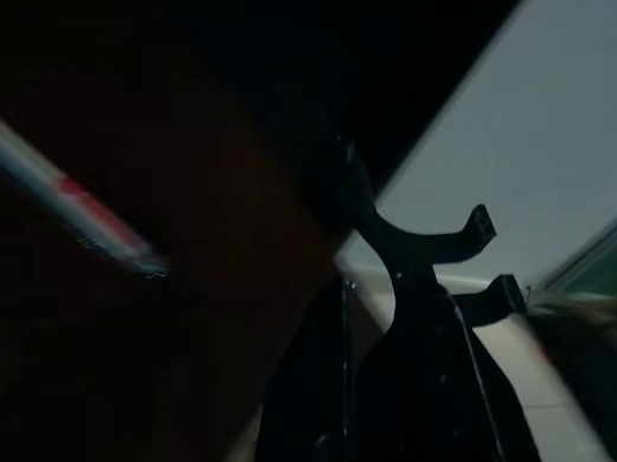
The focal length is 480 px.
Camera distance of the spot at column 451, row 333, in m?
0.090m
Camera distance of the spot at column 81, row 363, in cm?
14.5cm
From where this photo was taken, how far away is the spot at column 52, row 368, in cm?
14.2cm
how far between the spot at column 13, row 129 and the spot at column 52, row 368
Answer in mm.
113mm
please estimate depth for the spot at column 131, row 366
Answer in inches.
5.8in
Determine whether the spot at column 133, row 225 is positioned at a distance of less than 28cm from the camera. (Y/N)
Y
